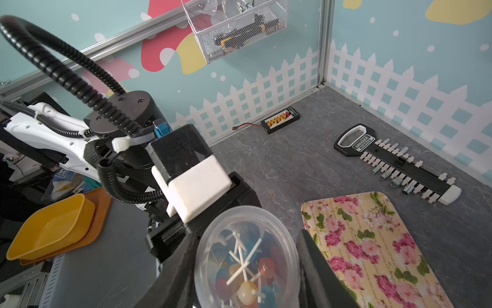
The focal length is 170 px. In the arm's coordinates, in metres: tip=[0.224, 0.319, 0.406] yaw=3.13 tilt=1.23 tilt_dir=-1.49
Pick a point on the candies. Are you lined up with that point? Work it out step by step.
Candies: at (266, 267)
Spot straight below the gripper: (285, 303)
Gap right in the image: about 0.012 m, ignoring height (the point only appears left of the landing spot because of the viewpoint)
Gap up in the image: about -0.009 m, ignoring height (the point only appears above the landing spot because of the viewpoint)
Image right, in the arm's axes = (cos(yaw), sin(yaw)) = (cos(3.13), sin(3.13)) = (-1.000, 0.012)
Image up, in the arm's axes = (-sin(yaw), cos(yaw)) = (-0.012, -1.000)
Move = gap right * image right + gap up * image up = 0.012 * (-1.000, 0.012) + (-0.009) * (-0.012, -1.000) = (-0.012, 0.009) m
Target = tip + move = (0.224, 0.319) + (-0.012, 0.009) = (0.212, 0.328) m
Distance to move = sqrt((-0.012)^2 + 0.009^2) = 0.015 m
Lined up (within 0.02 m)? 0.015 < 0.02, so yes
